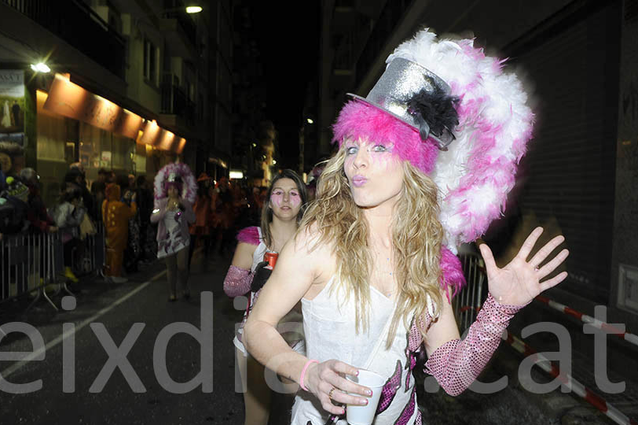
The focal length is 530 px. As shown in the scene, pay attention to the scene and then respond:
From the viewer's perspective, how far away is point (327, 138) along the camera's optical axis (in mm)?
38728

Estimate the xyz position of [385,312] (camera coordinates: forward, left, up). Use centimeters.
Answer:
(190, -24, -35)

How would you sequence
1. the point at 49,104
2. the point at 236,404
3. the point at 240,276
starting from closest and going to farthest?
1. the point at 240,276
2. the point at 236,404
3. the point at 49,104

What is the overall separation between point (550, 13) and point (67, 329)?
753cm

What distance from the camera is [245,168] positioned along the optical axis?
69.1m

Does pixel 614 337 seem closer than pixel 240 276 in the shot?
No

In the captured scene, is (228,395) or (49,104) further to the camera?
(49,104)

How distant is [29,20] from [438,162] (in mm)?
11180

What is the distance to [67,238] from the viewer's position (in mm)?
9302

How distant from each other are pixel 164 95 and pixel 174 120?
1.20m

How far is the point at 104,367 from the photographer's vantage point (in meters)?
5.43

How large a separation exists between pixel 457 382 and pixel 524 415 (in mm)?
3141

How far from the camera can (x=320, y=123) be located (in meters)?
44.8

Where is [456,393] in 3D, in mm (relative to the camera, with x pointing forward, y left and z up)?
(2049, -526, -688)

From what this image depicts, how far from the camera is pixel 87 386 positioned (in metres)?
4.95

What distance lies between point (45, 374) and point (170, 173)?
438 cm

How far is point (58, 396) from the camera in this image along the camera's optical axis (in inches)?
185

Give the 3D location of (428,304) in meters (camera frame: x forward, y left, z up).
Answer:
(2.01, -0.41, -0.35)

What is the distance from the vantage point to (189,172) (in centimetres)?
929

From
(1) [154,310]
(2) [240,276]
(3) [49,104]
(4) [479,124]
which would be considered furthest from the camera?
(3) [49,104]

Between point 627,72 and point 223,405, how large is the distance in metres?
5.13

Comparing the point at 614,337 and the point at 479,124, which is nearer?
the point at 479,124

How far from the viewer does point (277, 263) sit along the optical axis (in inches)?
73.3
